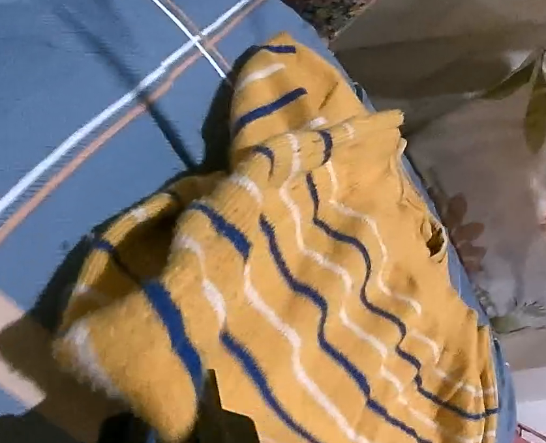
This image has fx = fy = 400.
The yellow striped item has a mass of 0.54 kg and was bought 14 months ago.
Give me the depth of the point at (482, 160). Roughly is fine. 41 centimeters
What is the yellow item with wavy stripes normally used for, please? It is normally worn on the upper body to keep warm.
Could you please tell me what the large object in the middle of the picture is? A striped knitted sweater
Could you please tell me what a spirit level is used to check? A spirit level is used to check whether a surface is perfectly horizontal or vertical.
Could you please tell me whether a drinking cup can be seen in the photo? No, there is no drinking cup to be seen in the photo.
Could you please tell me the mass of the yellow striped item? The yellow striped item has a mass of 0.54 kg.
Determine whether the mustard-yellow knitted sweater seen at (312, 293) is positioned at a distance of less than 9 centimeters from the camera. nope
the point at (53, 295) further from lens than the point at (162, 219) nope
